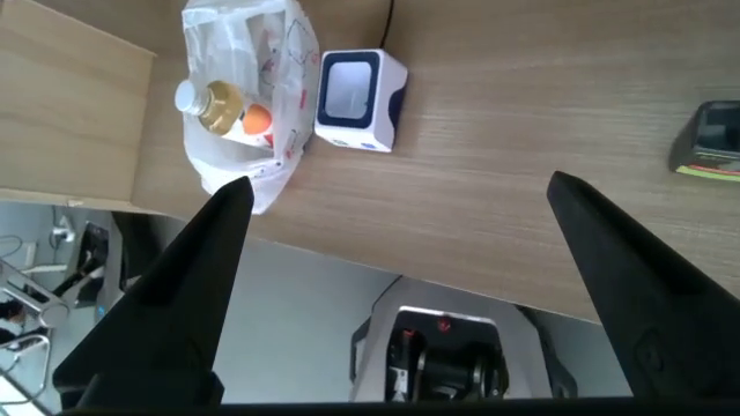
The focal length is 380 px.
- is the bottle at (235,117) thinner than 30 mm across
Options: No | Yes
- No
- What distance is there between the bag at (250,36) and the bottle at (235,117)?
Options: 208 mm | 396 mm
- 208 mm
